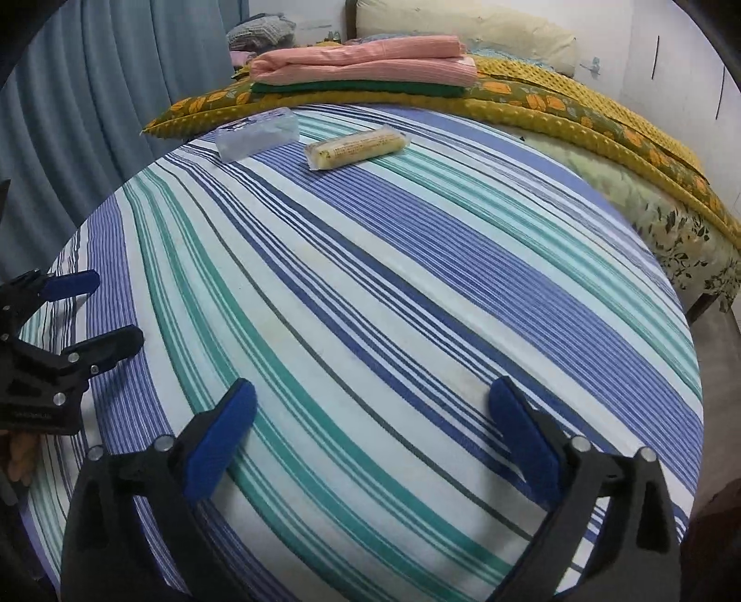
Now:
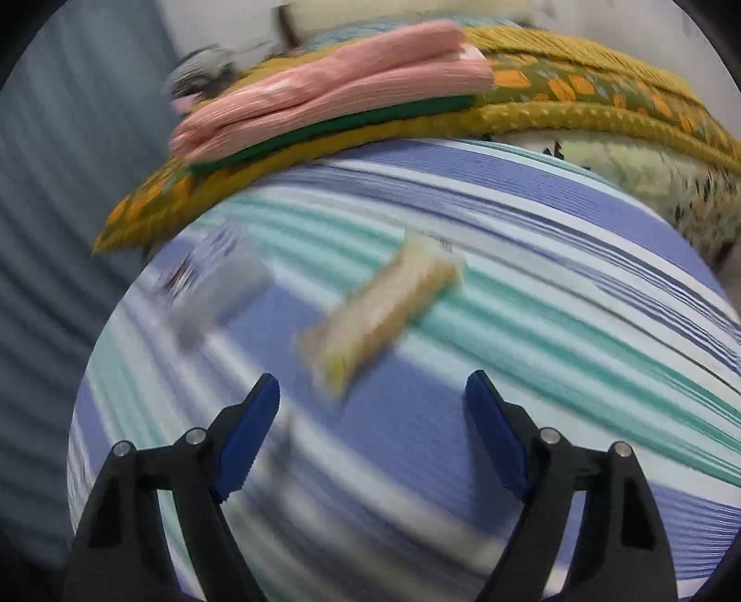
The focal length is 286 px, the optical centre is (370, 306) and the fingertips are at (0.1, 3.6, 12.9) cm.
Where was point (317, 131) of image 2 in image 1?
[348, 86]
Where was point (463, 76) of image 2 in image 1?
[457, 73]
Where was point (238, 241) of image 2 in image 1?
[286, 113]
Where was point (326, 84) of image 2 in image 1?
[366, 57]
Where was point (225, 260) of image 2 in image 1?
[276, 118]
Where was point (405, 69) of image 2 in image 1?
[419, 60]
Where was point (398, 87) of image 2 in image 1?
[411, 69]
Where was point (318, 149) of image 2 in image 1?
[347, 97]
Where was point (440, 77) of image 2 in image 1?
[442, 70]
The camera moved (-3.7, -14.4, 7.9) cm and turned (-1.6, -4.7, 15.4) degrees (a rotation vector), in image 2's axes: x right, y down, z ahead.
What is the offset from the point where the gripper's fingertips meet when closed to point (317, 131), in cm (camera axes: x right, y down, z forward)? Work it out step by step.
In image 1: (348, 86)
Lens distortion: too large to triangulate
Depth by eye ≈ 25.1 cm
Right of the camera ≈ -5.5 cm
Down from the camera ≈ -18.0 cm
Offset = (right, down, depth) - fingertips = (-5.5, -18.0, 25.1) - (0.1, 3.6, 12.9) = (-5.6, -21.6, 12.2) cm
Between the fingers? no
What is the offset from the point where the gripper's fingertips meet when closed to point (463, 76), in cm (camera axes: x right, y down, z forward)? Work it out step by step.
In image 1: (457, 73)
Lens distortion: too large to triangulate
Depth by eye ≈ 18.8 cm
Right of the camera ≈ 8.6 cm
Down from the camera ≈ -21.1 cm
Offset = (right, down, depth) - fingertips = (8.6, -21.1, 18.8) - (0.1, 3.6, 12.9) = (8.5, -24.7, 5.9) cm
Between the fingers? no
